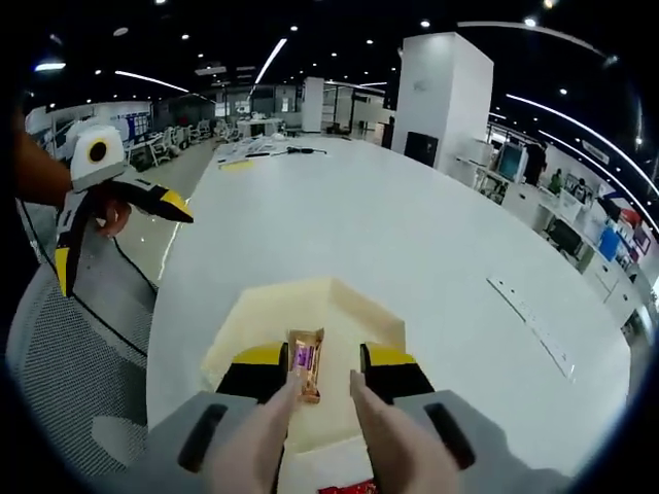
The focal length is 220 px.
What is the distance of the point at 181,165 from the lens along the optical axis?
378.5cm

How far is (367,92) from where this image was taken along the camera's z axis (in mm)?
5170

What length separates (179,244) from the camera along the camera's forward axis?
1.201 feet

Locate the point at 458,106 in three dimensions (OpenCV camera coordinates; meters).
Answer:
(1.667, -1.800, 1.915)

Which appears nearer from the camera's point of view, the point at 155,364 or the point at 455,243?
the point at 155,364

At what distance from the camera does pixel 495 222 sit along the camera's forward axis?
1.887 ft

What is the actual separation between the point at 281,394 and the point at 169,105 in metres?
7.65

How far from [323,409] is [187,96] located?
25.007 feet

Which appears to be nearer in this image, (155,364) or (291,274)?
(155,364)

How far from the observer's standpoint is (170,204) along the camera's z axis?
0.19 metres

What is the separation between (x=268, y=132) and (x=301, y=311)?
5.28 metres

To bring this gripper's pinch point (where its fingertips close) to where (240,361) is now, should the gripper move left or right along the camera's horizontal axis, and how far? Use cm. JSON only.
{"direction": "left", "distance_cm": 4.8}

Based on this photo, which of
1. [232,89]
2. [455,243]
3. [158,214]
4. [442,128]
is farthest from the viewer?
[232,89]

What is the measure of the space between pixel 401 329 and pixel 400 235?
26.6cm

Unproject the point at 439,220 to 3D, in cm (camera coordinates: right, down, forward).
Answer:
(30.4, -7.7, 52.8)

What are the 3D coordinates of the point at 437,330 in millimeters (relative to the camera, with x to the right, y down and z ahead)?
(151, 112, 254)

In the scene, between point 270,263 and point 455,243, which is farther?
point 455,243

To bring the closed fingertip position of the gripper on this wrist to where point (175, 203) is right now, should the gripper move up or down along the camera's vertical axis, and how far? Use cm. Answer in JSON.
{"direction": "up", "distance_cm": 10.6}

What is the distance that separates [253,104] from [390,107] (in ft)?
14.85

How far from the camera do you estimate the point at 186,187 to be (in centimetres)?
274.7

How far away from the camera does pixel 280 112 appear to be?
532.5 centimetres

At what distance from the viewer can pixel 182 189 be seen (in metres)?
2.69

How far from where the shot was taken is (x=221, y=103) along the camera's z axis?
5004 millimetres

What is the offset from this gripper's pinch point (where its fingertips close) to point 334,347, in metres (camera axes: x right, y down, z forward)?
(-0.003, 0.056, 0.102)

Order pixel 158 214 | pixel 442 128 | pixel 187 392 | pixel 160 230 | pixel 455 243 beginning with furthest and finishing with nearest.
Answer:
pixel 442 128, pixel 160 230, pixel 455 243, pixel 158 214, pixel 187 392

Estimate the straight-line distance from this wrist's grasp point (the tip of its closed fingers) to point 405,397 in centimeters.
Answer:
7.1

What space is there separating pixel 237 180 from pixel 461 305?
0.71 metres
